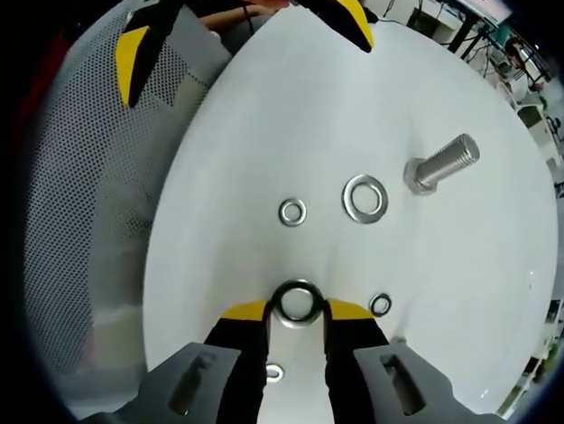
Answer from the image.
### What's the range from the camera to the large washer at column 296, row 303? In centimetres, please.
12.2 centimetres

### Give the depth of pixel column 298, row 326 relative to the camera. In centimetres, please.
11.8 centimetres

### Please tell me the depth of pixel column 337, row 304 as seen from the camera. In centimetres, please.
9.4 centimetres

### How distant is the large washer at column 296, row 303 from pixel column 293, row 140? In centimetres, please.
12.0 centimetres

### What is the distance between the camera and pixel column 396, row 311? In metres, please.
0.115 metres

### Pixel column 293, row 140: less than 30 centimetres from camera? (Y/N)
Y

